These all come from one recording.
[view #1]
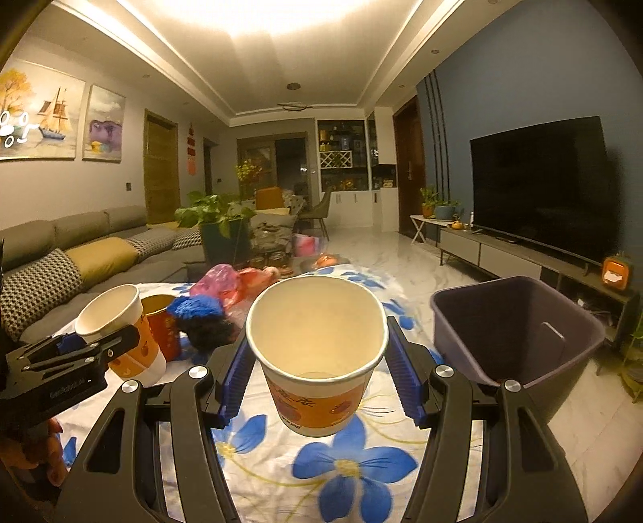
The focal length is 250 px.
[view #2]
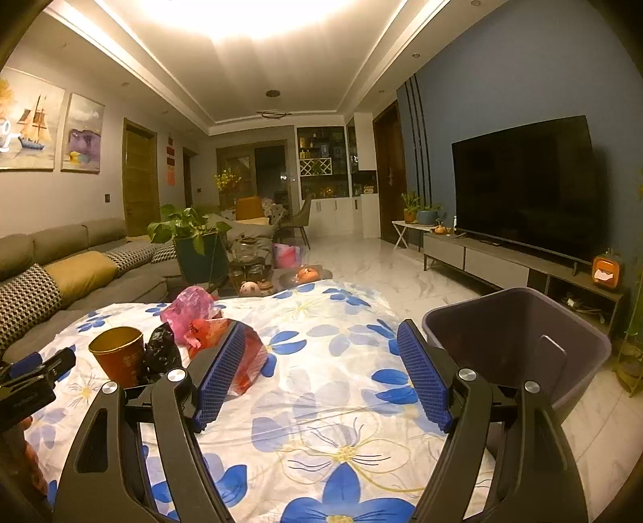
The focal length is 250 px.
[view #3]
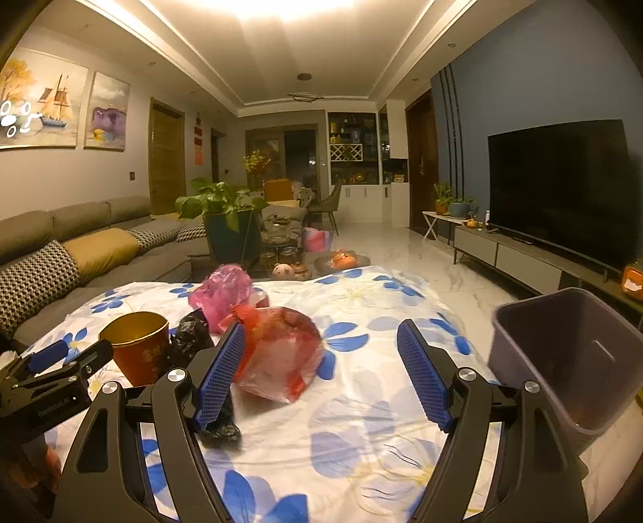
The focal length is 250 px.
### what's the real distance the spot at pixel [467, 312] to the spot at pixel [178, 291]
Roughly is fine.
about 5 feet

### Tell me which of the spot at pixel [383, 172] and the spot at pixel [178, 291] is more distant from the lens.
the spot at pixel [383, 172]

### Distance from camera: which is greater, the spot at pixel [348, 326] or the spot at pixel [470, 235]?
the spot at pixel [470, 235]

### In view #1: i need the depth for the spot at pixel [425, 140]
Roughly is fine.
about 10 feet

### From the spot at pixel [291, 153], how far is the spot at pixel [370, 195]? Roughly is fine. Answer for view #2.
about 6 feet

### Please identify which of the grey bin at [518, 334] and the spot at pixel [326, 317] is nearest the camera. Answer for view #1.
the spot at pixel [326, 317]

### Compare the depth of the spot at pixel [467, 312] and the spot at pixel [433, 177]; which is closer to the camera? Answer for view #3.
the spot at pixel [467, 312]

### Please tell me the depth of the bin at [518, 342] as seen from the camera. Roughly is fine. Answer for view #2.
about 1 foot

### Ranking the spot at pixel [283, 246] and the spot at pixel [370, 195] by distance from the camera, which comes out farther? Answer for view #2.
the spot at pixel [370, 195]

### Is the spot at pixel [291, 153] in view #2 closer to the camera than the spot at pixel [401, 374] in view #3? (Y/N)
N

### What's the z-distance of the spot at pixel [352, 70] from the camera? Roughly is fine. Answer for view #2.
about 9 feet

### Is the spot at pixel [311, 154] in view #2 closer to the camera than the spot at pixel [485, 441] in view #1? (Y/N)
N

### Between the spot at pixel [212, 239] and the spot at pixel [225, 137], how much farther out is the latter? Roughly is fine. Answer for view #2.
about 13 feet

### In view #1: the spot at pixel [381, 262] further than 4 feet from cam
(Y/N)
Y

